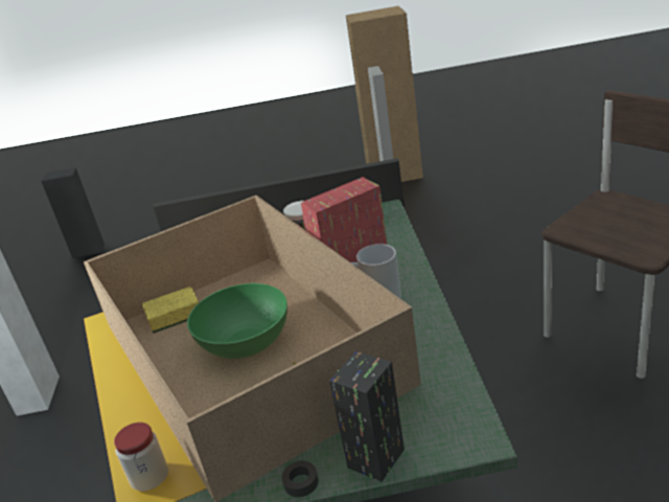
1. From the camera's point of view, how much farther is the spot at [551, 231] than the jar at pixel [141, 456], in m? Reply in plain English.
1.36 m more distance.
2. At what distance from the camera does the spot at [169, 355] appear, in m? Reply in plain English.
It's about 1.43 m away.
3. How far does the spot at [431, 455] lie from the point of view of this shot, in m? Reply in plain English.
1.10 m from the camera.
